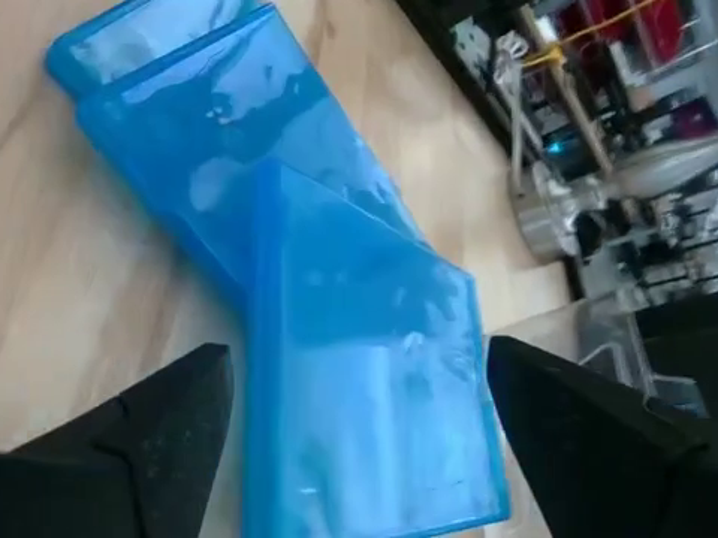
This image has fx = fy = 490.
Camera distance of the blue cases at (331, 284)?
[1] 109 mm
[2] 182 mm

2

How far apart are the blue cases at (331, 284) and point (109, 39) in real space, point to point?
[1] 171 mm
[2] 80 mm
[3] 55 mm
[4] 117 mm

4

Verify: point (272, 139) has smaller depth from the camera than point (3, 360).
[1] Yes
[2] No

2

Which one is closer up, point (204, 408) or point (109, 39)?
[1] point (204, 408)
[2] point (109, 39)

1

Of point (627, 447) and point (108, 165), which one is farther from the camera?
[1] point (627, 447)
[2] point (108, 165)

2

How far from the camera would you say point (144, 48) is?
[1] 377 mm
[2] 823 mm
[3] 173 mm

3

